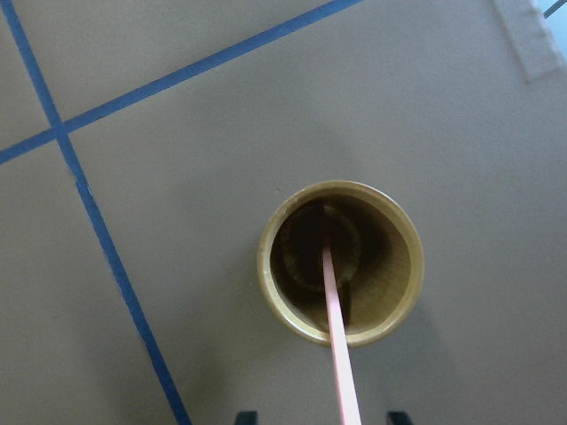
The distance from the camera to the surface at (x=29, y=340) is 33 cm.
The distance of the surface at (x=501, y=265) from the surface at (x=289, y=36) is about 25 cm.
Taking depth into account, the surface at (x=30, y=236) and the surface at (x=166, y=23) are 21 cm apart.
From the lens, the surface at (x=538, y=193) is about 33 cm away.
Measured from the camera, the surface at (x=166, y=23) is 34 cm away.
In camera coordinates, the surface at (x=289, y=36) has a depth of 34 cm.
